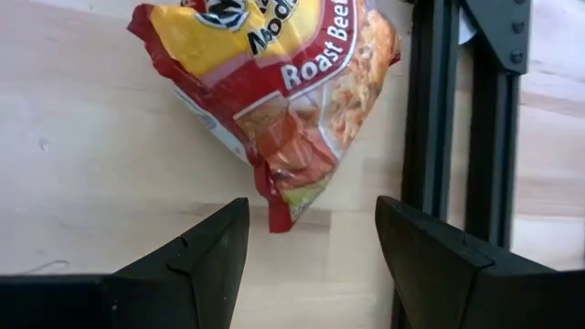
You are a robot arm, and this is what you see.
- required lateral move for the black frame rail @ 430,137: Right.
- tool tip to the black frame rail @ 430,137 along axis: 8 cm.
